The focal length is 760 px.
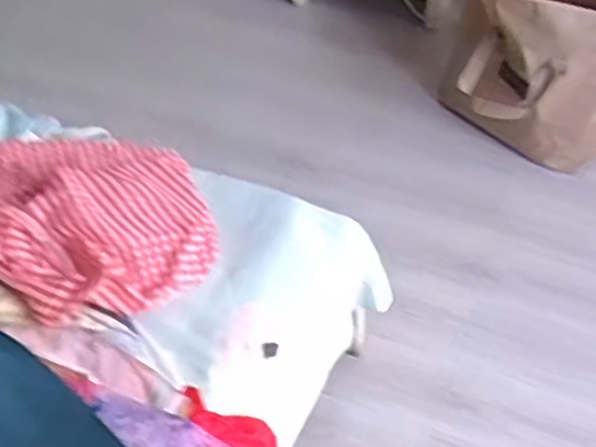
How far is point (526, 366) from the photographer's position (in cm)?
149.5

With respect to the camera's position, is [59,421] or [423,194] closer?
[59,421]

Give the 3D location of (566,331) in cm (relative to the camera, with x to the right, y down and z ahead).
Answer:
(56.1, 22.5, 154.4)

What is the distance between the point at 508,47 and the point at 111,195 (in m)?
0.948

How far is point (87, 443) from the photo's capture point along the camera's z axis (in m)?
0.977

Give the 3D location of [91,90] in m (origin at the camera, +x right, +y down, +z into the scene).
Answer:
(-0.548, -0.354, 2.116)

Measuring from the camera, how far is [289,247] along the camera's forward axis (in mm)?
1255

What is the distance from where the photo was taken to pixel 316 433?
1.434m

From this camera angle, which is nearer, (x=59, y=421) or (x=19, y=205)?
(x=59, y=421)

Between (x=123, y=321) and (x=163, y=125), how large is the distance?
1.034 metres

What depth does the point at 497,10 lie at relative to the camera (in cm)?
162.5

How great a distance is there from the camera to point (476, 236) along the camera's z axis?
1.715 meters

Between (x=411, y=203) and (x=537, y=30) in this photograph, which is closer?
(x=537, y=30)

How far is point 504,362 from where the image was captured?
1.503 m

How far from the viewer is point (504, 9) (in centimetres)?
161.1

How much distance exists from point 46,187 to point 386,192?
80.8cm

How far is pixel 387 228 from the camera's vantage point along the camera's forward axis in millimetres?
1726

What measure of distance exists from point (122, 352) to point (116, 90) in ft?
3.771

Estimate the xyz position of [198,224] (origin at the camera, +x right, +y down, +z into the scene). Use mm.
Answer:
(-154, 2, 1220)

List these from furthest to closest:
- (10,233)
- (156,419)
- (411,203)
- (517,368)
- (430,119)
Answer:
(430,119) → (411,203) → (517,368) → (10,233) → (156,419)

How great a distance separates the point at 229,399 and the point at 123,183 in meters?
0.392

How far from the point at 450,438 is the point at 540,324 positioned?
1.056ft

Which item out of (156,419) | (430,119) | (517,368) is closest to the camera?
(156,419)
